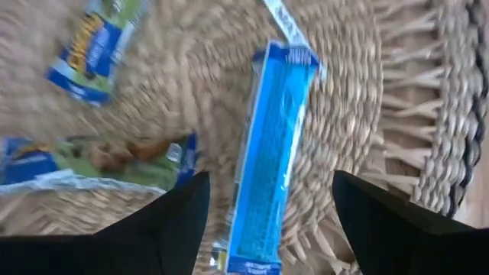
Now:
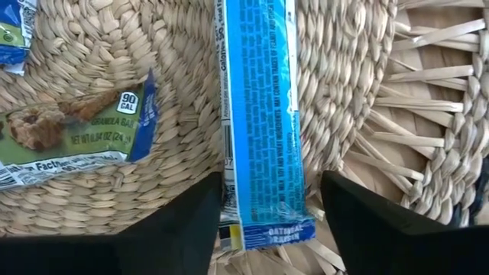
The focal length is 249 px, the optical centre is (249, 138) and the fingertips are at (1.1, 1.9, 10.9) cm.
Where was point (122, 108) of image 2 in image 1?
[170, 156]
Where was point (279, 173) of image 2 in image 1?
[263, 227]
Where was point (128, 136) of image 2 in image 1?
[171, 179]
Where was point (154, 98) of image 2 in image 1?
[193, 151]
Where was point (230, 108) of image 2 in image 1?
[242, 173]
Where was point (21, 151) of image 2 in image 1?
[91, 169]
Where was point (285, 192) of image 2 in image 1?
[265, 241]
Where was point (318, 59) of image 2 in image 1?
[315, 147]
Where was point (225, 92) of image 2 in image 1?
[241, 160]
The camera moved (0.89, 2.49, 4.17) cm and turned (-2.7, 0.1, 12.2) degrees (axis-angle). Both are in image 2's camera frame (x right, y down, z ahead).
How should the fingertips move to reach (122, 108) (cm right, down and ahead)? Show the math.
In image 1: (170, 156)
Lens distortion: small
Without the rotation = (170, 156) rotated by (2.7, -0.1, -12.2) degrees = (174, 161)
Disparity in y = 161 - 108 = 53 px
Pixels from centre = 161 - 138 = 23 px
Depth = (focal length * move down - pixels from centre * move ahead) / disparity = (249 * 2.49 - 23 * 4.17) / 53 = (620.01 - 95.91) / 53 = 524.1 / 53 = 9.9 cm
Right of the camera = (x - centre x) * depth / focal length = (122 - 249) * 9.9 / 249 = -5.0 cm
Down from the camera = (y - centre y) * depth / focal length = (108 - 138) * 9.9 / 249 = -1.2 cm
Offset = (right, down, depth) - fingertips = (-5.0, -1.2, 9.9) - (1.1, 1.9, 10.9) = (-6.1, -3.1, -1.0) cm
Would closing now pinch that exact spot? no
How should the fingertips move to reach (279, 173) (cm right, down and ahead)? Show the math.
In image 1: (263, 227)
Lens distortion: small
Without the rotation = (263, 227) rotated by (2.7, -0.1, -12.2) degrees = (279, 209)
Disparity in y = 209 - 173 = 36 px
Pixels from centre = 209 - 138 = 71 px
Depth = (focal length * move down - pixels from centre * move ahead) / disparity = (249 * 2.49 - 71 * 4.17) / 36 = (620.01 - 296.07) / 36 = 323.94 / 36 = 9.0 cm
Right of the camera = (x - centre x) * depth / focal length = (279 - 249) * 9.0 / 249 = 1.1 cm
Down from the camera = (y - centre y) * depth / focal length = (173 - 138) * 9.0 / 249 = 1.3 cm
Offset = (right, down, depth) - fingertips = (1.1, 1.3, 9.0) - (1.1, 1.9, 10.9) = (0.0, -0.6, -1.9) cm
Would closing now pinch that exact spot? maybe
